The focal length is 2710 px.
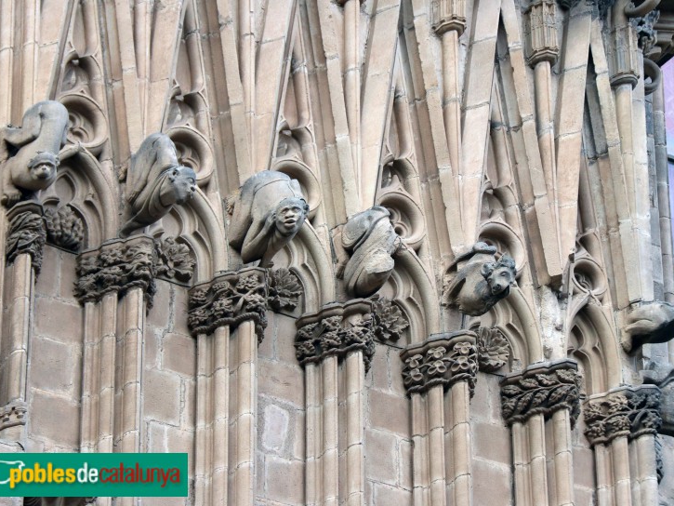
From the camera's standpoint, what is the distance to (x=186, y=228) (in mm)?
20204

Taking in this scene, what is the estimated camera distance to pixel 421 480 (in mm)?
20421

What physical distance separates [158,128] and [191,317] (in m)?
1.42

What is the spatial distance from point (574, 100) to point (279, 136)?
9.96 feet

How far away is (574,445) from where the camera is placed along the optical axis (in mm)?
21592

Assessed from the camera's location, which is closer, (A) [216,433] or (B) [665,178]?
(A) [216,433]

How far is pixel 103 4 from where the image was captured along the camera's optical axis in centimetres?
2033

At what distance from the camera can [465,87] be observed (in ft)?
72.5

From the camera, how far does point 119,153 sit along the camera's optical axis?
1995 centimetres

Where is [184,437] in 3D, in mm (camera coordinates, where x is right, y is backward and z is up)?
(-1092, -19407, -1321)

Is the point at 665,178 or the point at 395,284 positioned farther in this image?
the point at 665,178

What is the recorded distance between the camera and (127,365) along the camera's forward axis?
19.1m

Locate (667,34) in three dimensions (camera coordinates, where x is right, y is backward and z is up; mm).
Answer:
(3096, -25357, 2040)

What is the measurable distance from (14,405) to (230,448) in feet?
6.24

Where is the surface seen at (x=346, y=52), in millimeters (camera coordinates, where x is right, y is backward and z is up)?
(73, -21406, 1582)

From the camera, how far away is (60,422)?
62.0ft

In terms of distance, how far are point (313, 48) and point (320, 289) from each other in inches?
79.9

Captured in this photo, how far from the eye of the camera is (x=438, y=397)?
814 inches

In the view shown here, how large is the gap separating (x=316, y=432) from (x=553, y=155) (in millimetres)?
3664

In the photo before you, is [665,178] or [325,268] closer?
[325,268]

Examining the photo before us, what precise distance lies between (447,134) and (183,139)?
240cm
